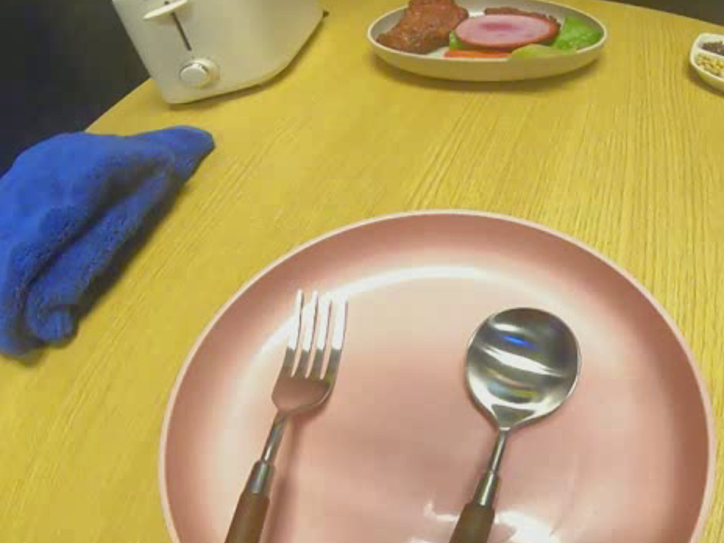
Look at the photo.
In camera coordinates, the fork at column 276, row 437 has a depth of 161 mm.
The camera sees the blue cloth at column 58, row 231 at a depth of 228 mm.
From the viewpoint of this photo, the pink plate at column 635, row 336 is 154 mm away.
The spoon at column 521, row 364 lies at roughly 164 mm from the camera.
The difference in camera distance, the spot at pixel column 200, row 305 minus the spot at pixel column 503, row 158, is -36 mm.
